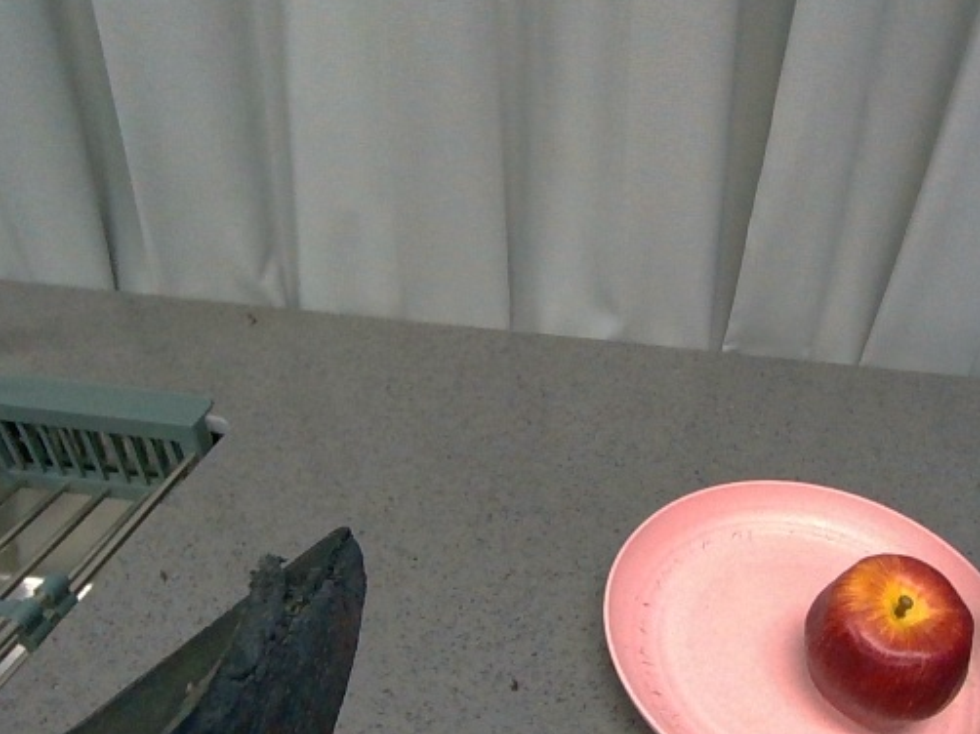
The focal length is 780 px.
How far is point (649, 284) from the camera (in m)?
0.70
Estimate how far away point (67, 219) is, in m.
0.74
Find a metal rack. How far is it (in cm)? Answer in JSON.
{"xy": [82, 448], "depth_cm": 63.3}
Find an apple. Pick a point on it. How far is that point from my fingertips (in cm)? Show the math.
Where the fingertips would meet: at (686, 553), depth ≈ 10.2 cm
Apple: at (891, 637), depth ≈ 36.2 cm
Forward = object depth - fingertip depth = 36.2 - 10.2 = 26.0 cm
Right of the fingertips ≈ 12.2 cm
Down from the fingertips ≈ 8.7 cm
Total distance = √(forward² + right² + down²) = √(26.0² + 12.2² + 8.7²) = 30.0 cm
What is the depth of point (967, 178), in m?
0.61
